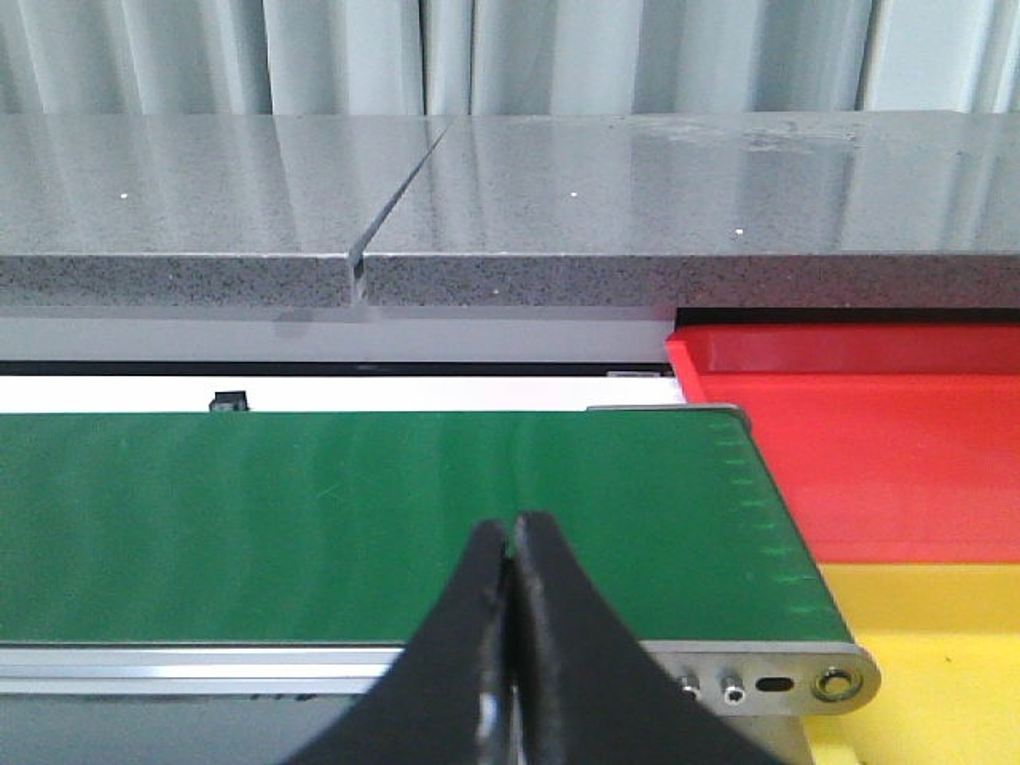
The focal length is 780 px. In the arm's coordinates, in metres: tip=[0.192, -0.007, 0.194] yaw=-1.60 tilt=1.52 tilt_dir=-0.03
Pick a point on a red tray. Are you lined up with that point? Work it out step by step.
Red tray: at (886, 426)
Spot straight below the gripper: below the image
Gap right in the image: about 0.235 m
Gap up in the image: about 0.347 m
Image right, in the arm's axes = (cos(yaw), sin(yaw)) = (cos(-1.60), sin(-1.60)) = (-0.029, -1.000)
Image up, in the arm's axes = (-sin(yaw), cos(yaw)) = (1.000, -0.029)
Move = gap right * image right + gap up * image up = 0.235 * (-0.029, -1.000) + 0.347 * (1.000, -0.029) = (0.340, -0.245) m
New position = tip + move = (0.192, -0.007) + (0.340, -0.245) = (0.532, -0.252) m
Distance to move = sqrt(0.340^2 + (-0.245)^2) = 0.419 m
Lined up (within 0.02 m)? 0.419 >= 0.02, so no
